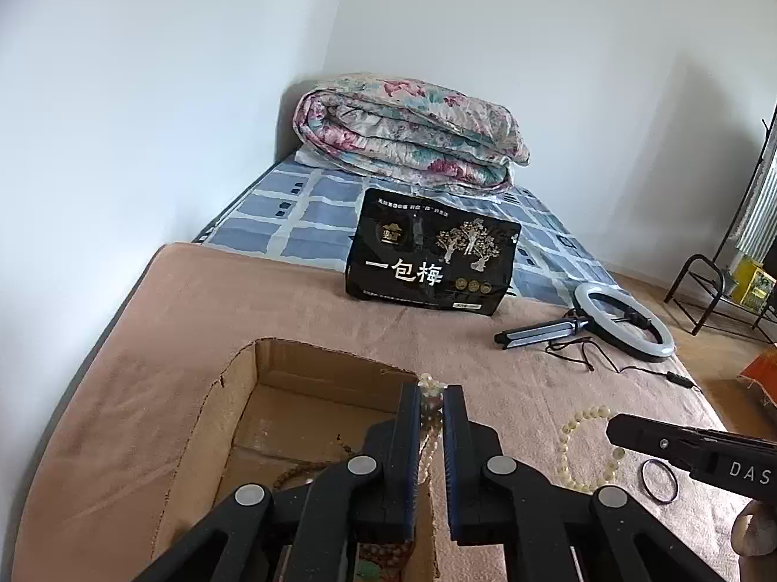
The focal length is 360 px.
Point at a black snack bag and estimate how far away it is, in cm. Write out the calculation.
Pixel: (422, 251)
Opposite edges: (422, 305), (442, 203)
Size in pixels = sqrt((442 - 422)**2 + (305 - 203)**2) = 104 px
True size ~ 14.7 cm
Depth = focal length * true size / size in pixels = 360 * 14.7 / 104 = 50.9 cm
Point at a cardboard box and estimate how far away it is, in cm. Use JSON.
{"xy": [288, 407], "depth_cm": 32.2}
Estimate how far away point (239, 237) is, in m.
0.583
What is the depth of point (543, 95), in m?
1.388
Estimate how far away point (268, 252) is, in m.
0.562
